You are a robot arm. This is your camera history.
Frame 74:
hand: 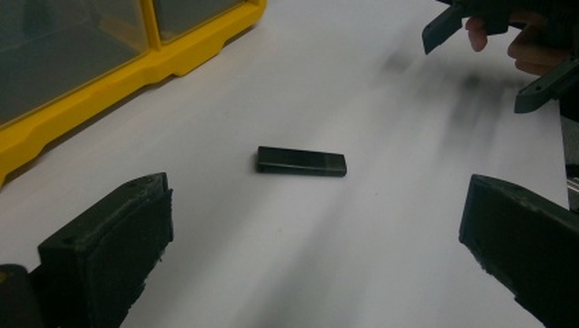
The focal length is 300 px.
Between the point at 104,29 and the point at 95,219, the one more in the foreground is the point at 95,219.
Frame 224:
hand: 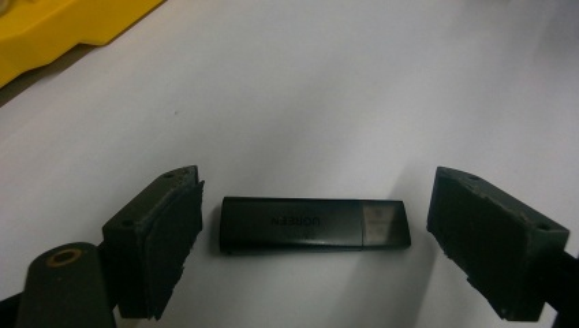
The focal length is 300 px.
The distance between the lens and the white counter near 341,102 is 13.3 cm.
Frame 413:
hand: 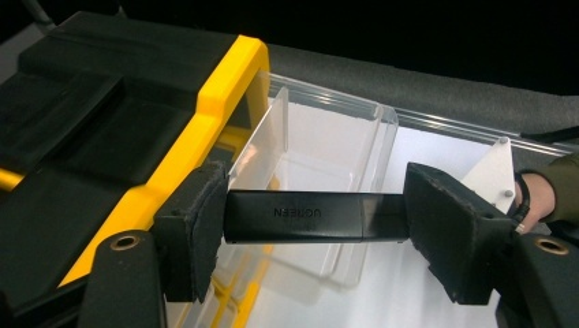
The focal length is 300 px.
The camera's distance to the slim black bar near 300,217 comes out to 8.7 cm.
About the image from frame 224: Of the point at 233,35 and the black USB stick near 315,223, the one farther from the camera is the point at 233,35.
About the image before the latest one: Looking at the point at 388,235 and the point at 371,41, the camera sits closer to the point at 388,235.
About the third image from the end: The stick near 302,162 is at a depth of 20.3 cm.
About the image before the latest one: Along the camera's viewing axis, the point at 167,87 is 13.3 cm out.
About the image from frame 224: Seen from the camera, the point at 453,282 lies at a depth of 10.0 cm.
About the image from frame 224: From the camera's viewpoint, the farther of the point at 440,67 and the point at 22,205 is the point at 440,67.
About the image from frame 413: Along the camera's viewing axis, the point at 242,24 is 135.3 cm out.
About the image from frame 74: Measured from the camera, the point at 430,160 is 23.7 cm away.
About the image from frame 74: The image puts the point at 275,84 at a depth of 26.6 cm.
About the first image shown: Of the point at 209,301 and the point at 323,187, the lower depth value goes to the point at 209,301.
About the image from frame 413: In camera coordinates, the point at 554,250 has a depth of 6.2 cm.
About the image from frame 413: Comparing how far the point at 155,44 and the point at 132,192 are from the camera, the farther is the point at 155,44.
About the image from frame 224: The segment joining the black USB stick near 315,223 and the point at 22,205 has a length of 10.5 cm.
